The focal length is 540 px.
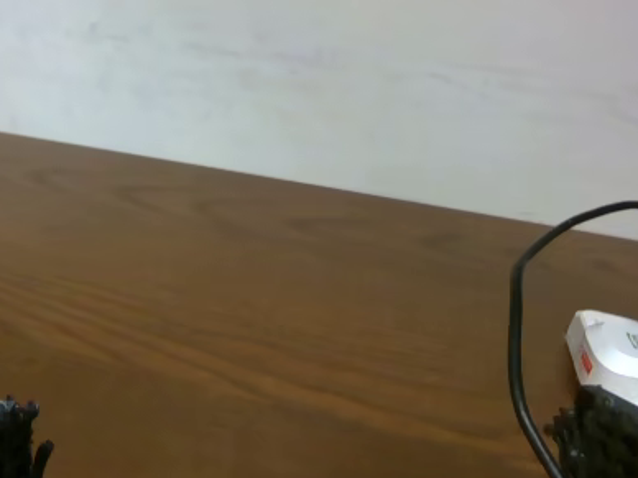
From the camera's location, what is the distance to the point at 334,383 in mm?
354

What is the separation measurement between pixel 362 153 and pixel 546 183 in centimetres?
20.2

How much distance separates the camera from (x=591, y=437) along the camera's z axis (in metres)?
0.082

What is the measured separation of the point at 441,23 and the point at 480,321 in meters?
0.303

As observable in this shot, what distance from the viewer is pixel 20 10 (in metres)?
0.621

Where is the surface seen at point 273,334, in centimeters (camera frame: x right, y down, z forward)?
(-3.4, 7.1, 39.3)

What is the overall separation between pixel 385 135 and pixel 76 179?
0.356 m

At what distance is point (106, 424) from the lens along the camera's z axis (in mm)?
304

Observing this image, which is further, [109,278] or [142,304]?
[109,278]

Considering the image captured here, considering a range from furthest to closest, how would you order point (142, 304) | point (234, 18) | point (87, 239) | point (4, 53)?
point (4, 53) → point (234, 18) → point (87, 239) → point (142, 304)

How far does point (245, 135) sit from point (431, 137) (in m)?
0.215

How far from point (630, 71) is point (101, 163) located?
0.582m

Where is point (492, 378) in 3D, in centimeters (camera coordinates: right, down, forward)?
(11.9, 9.7, 37.4)

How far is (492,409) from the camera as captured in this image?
34.8cm

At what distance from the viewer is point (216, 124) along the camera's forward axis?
63.8 centimetres

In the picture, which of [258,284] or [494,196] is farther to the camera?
[494,196]

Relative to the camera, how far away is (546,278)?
502 millimetres

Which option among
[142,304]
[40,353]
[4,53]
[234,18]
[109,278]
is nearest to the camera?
[40,353]

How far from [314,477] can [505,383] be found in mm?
156

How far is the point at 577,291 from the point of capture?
1.597 ft

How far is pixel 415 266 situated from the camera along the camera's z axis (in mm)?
498

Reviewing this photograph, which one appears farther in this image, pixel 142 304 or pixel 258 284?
pixel 258 284

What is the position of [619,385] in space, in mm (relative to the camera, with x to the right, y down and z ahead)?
(177, 87, 323)
